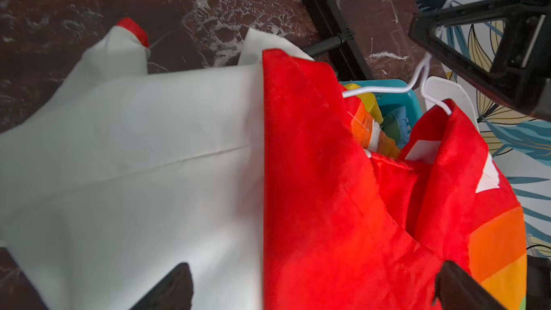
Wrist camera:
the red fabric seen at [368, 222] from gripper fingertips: 7.5 centimetres
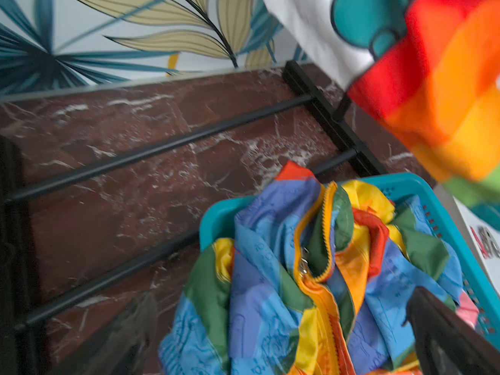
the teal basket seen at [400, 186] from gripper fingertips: 37.1 centimetres
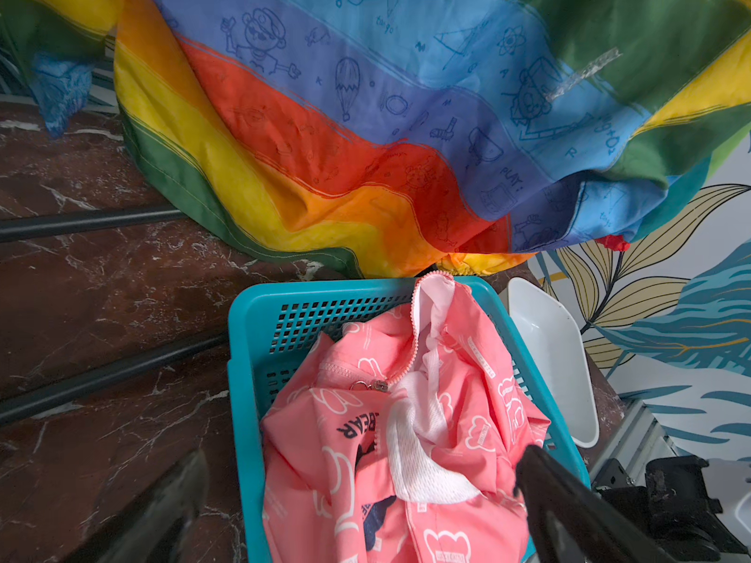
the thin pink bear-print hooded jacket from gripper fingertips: 12.0 centimetres
